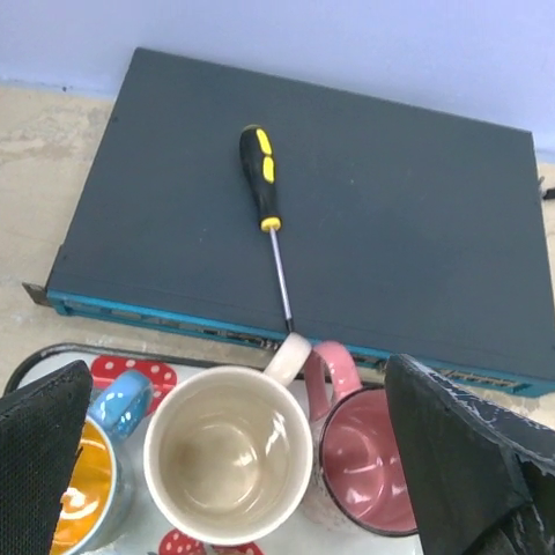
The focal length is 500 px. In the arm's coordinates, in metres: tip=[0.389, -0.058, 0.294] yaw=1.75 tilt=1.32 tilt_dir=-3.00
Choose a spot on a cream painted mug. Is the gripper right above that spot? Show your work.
Cream painted mug: at (228, 439)
Where the gripper would land: (205, 474)
Gap right in the image: about 0.016 m
Gap up in the image: about 0.026 m
Image right, in the arm's axes = (cos(yaw), sin(yaw)) = (cos(1.75), sin(1.75)) = (-0.178, 0.984)
Image up, in the arm's axes = (-sin(yaw), cos(yaw)) = (-0.984, -0.178)
Move = gap right * image right + gap up * image up = 0.016 * (-0.178, 0.984) + 0.026 * (-0.984, -0.178) = (-0.028, 0.011) m
Target = tip + move = (0.389, -0.058) + (-0.028, 0.011) = (0.361, -0.047) m
Distance to move = sqrt((-0.028)^2 + 0.011^2) = 0.030 m
Lined up (within 0.02 m)? 0.030 >= 0.02, so no
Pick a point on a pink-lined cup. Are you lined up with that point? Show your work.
Pink-lined cup: at (356, 500)
Where the gripper would land: (205, 474)
Gap right in the image: about 0.087 m
Gap up in the image: about -0.024 m
Image right, in the arm's axes = (cos(yaw), sin(yaw)) = (cos(1.75), sin(1.75)) = (-0.178, 0.984)
Image up, in the arm's axes = (-sin(yaw), cos(yaw)) = (-0.984, -0.178)
Move = gap right * image right + gap up * image up = 0.087 * (-0.178, 0.984) + (-0.024) * (-0.984, -0.178) = (0.008, 0.090) m
Target = tip + move = (0.389, -0.058) + (0.008, 0.090) = (0.397, 0.032) m
Distance to move = sqrt(0.008^2 + 0.090^2) = 0.090 m
Lined up (within 0.02 m)? 0.090 >= 0.02, so no
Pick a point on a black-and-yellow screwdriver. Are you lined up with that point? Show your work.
Black-and-yellow screwdriver: at (254, 141)
Where the gripper would land: (205, 474)
Gap right in the image: about 0.026 m
Gap up in the image: about 0.276 m
Image right, in the arm's axes = (cos(yaw), sin(yaw)) = (cos(1.75), sin(1.75)) = (-0.178, 0.984)
Image up, in the arm's axes = (-sin(yaw), cos(yaw)) = (-0.984, -0.178)
Move = gap right * image right + gap up * image up = 0.026 * (-0.178, 0.984) + 0.276 * (-0.984, -0.178) = (-0.276, -0.024) m
Target = tip + move = (0.389, -0.058) + (-0.276, -0.024) = (0.113, -0.082) m
Distance to move = sqrt((-0.276)^2 + (-0.024)^2) = 0.277 m
Lined up (within 0.02 m)? 0.277 >= 0.02, so no
